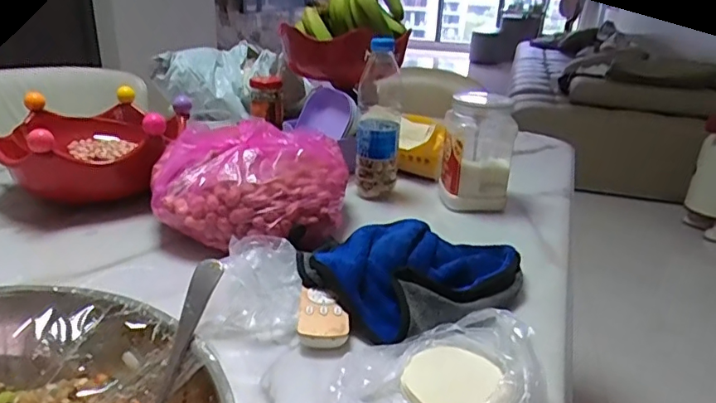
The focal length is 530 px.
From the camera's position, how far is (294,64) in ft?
3.050

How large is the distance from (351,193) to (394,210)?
0.221 feet

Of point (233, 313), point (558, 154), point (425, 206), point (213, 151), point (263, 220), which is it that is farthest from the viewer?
point (558, 154)

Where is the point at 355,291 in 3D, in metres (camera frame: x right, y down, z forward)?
(-0.002, 0.085, 0.508)

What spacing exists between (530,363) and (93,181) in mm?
566

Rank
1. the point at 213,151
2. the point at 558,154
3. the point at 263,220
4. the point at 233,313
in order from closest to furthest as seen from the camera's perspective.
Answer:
the point at 233,313
the point at 263,220
the point at 213,151
the point at 558,154

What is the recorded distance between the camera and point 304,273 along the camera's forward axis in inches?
21.13

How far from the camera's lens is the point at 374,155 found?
74.4 cm

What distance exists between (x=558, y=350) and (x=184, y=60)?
0.851m

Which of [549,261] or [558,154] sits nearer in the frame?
[549,261]

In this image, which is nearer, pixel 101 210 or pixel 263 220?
pixel 263 220

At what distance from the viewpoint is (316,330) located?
0.468 metres

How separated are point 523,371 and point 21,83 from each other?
1456 mm

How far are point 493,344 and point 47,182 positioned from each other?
1.878ft

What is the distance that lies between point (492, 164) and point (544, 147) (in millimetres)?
363

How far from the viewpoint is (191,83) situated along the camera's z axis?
3.388 ft

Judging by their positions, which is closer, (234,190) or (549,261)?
(234,190)

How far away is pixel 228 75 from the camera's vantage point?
1078mm

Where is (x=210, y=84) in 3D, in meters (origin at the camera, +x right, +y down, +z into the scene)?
(-0.290, -0.231, 1.055)

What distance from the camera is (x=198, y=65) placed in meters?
1.051

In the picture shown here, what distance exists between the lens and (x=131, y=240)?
25.68 inches

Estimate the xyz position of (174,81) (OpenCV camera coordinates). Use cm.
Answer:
(-35.3, -23.0, 102.8)

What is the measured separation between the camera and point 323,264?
20.70 inches
